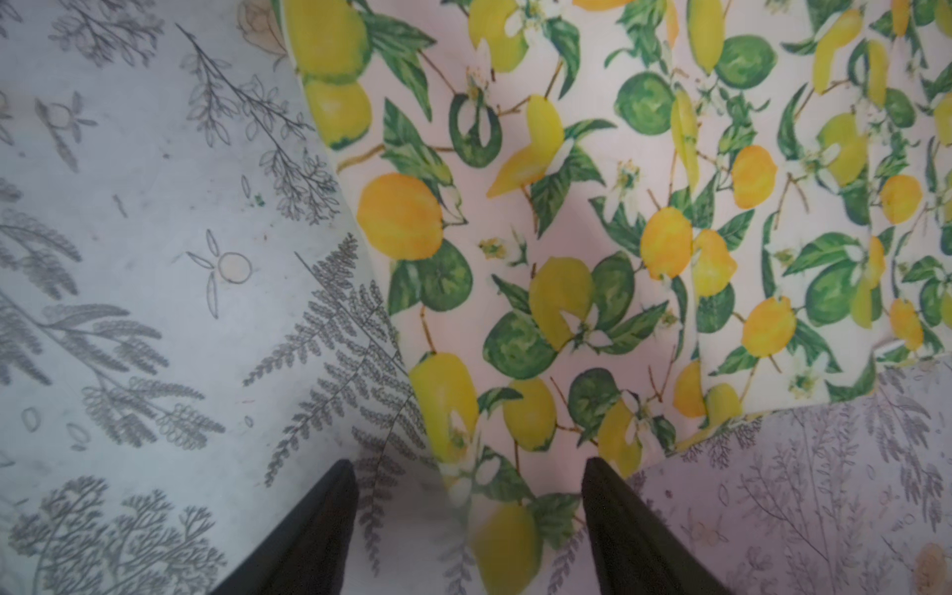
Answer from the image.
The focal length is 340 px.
- what move, relative to the hand itself, reaches the lemon-print skirt at (649,189)
- The fingertips need to go 2.3 inches to the right, 2.6 inches up and 1.8 inches forward.
